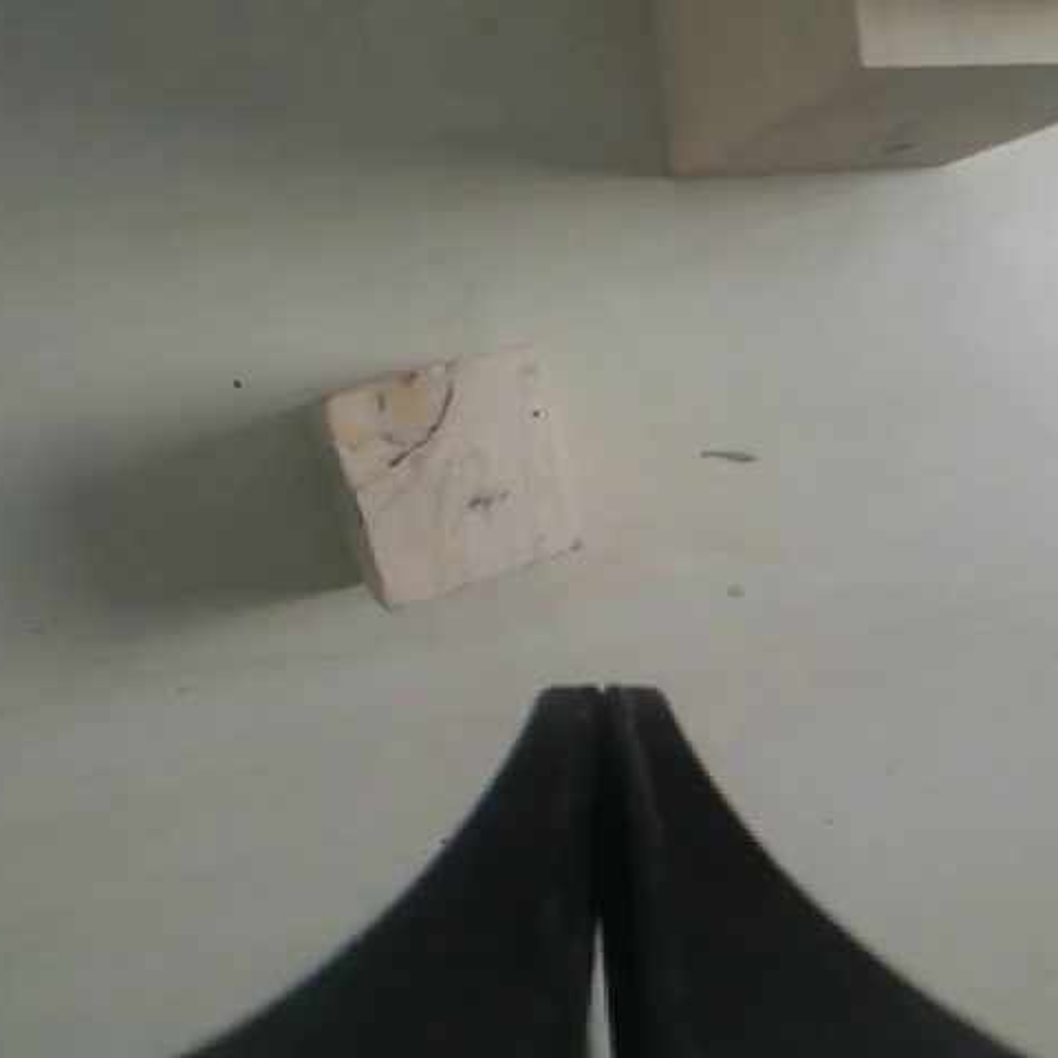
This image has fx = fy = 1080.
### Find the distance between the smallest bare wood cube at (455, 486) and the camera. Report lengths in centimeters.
Approximately 19.5 cm.

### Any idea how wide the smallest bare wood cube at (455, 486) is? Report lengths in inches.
Approximately 1.6 in.

